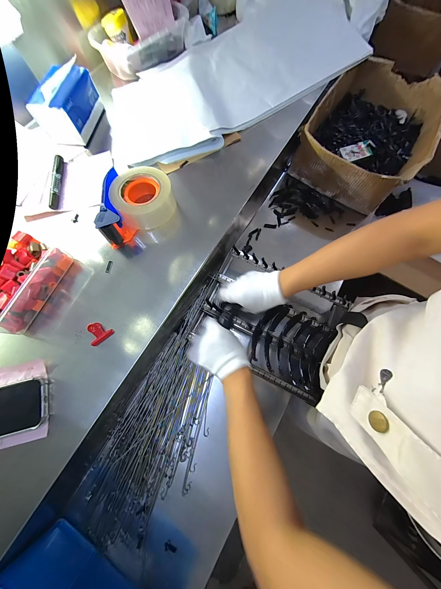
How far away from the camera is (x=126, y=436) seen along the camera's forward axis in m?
0.437

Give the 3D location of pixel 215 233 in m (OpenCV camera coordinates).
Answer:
(-0.014, -0.179, 0.618)

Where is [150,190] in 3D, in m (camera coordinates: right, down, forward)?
(-0.152, -0.226, 0.454)

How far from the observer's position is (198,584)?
0.425 m

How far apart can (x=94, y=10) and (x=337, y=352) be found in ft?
3.556

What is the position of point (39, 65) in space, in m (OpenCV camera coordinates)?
(-0.493, -0.620, 0.570)

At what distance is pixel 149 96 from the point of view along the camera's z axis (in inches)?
27.30

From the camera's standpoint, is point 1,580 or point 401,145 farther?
point 401,145

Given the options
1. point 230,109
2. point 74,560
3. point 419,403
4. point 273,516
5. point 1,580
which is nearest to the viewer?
point 419,403

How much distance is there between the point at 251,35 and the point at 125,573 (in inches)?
53.28

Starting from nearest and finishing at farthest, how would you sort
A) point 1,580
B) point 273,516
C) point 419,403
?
1. point 419,403
2. point 273,516
3. point 1,580

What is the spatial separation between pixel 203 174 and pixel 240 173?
0.099m

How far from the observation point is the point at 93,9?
58.6 centimetres

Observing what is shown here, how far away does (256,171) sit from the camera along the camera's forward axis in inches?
21.67

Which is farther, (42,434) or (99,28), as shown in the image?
(99,28)

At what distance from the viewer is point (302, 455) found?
1.090 m

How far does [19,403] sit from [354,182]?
0.848 meters

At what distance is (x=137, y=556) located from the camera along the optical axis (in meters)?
0.429

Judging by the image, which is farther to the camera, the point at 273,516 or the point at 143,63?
the point at 143,63

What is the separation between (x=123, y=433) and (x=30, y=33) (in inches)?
39.61

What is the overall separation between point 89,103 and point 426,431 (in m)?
0.813

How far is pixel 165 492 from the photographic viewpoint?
427mm

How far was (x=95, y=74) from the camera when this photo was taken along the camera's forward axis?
0.656m
